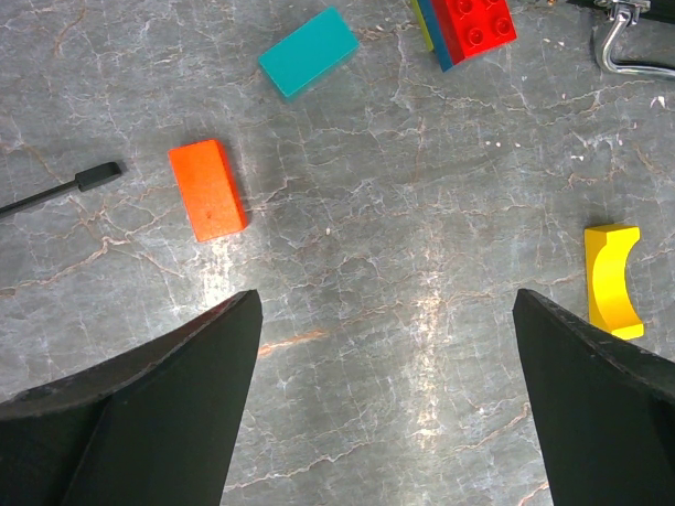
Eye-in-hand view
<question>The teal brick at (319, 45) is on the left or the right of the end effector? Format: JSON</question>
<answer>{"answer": "left"}</answer>
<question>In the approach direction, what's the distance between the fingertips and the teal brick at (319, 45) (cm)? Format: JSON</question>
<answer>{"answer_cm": 16.2}</answer>
